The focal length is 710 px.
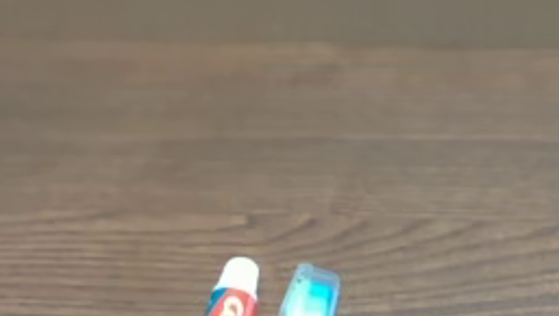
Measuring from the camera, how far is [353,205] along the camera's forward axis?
41.5cm

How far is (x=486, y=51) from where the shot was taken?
589 millimetres

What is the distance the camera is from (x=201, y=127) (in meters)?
0.508

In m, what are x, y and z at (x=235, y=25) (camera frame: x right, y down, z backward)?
(-0.035, -0.115, -0.623)

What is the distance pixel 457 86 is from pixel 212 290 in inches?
10.66

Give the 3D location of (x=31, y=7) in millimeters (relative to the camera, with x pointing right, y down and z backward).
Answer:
(-209, -130, -647)

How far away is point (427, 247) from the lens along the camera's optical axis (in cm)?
37.7

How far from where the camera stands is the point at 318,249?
38.3cm

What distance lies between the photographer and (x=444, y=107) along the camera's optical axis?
0.506 meters

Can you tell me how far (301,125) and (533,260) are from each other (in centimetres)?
19.8

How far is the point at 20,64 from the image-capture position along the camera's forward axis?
61.7 cm

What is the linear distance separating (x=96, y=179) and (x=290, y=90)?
0.160 metres

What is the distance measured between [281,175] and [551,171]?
17.0cm

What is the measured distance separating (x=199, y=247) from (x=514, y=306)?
16.9cm

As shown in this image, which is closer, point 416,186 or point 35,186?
point 416,186

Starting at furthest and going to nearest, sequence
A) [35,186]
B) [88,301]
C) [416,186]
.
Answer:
1. [35,186]
2. [416,186]
3. [88,301]

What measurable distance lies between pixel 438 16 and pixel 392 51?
0.049 meters

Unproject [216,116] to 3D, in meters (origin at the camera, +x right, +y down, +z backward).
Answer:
(-0.043, -0.030, -0.519)

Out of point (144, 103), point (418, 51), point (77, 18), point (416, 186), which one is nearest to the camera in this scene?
point (416, 186)

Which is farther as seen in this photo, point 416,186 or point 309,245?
point 416,186

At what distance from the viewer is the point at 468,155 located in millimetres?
450

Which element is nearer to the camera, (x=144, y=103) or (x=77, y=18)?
(x=144, y=103)

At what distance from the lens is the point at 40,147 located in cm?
49.9
